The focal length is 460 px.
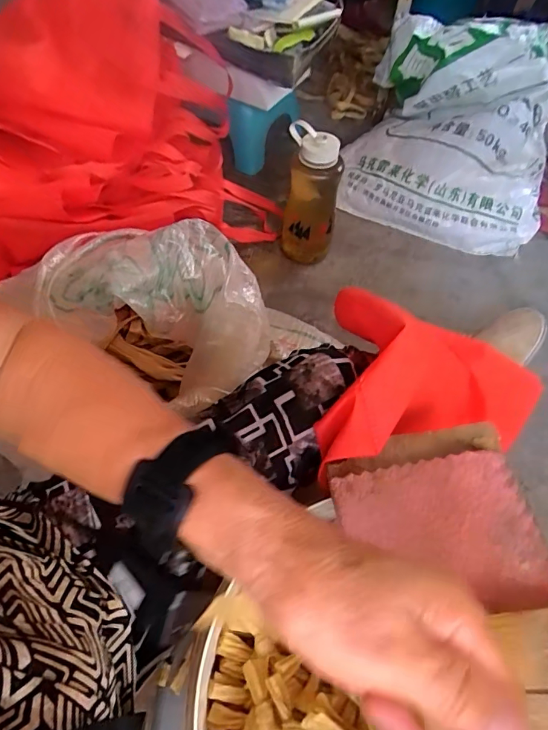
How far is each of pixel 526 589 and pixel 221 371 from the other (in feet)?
1.163

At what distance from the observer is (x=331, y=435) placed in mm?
387

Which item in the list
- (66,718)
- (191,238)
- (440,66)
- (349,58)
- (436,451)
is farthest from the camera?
(349,58)

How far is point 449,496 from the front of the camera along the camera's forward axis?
1.205ft

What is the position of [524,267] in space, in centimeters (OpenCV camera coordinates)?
(55.2, -21.5, 102.2)

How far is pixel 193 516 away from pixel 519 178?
109.9 cm

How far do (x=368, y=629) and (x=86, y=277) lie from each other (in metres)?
0.401

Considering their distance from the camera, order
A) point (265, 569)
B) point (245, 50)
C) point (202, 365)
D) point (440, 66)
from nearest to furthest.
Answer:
point (265, 569) → point (202, 365) → point (245, 50) → point (440, 66)

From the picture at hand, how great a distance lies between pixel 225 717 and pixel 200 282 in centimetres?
38.3

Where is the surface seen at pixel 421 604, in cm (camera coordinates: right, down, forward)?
(5.6, 9.1, 17.4)

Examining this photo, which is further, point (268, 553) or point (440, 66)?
point (440, 66)

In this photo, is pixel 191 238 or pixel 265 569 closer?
pixel 265 569

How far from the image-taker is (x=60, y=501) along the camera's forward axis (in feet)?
1.245

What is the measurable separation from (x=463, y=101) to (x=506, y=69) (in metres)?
0.101

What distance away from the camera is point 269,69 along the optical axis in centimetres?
88.7

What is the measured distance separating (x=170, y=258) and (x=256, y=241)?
1.746 ft

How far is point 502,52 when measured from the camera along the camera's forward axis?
93.3 centimetres

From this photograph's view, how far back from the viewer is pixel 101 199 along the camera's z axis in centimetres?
74.9

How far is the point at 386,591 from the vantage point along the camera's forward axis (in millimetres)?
173

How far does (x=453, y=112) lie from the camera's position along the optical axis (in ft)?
3.518

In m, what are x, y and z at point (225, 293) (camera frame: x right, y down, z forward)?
(-0.054, -0.079, 0.511)

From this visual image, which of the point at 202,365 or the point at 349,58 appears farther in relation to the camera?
the point at 349,58

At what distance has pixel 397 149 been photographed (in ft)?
3.539
